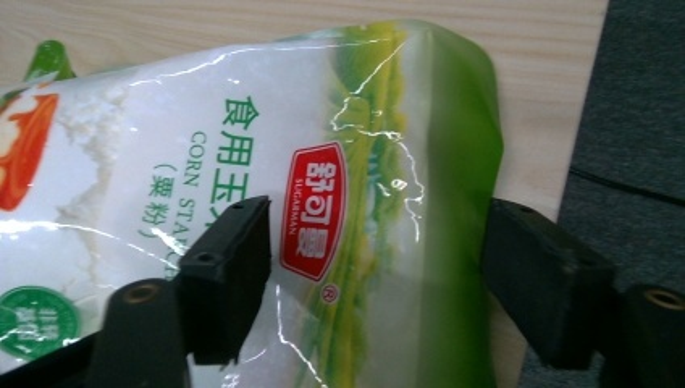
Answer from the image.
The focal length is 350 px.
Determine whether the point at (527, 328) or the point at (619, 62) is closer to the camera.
The point at (527, 328).
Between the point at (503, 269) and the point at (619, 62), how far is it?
Approx. 98.4 centimeters.
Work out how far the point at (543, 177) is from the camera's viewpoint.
Approx. 12.0 centimeters.
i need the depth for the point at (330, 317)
Approx. 10.0 centimeters.
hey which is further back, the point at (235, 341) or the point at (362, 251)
The point at (362, 251).
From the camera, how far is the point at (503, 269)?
Approx. 8.5 centimeters.
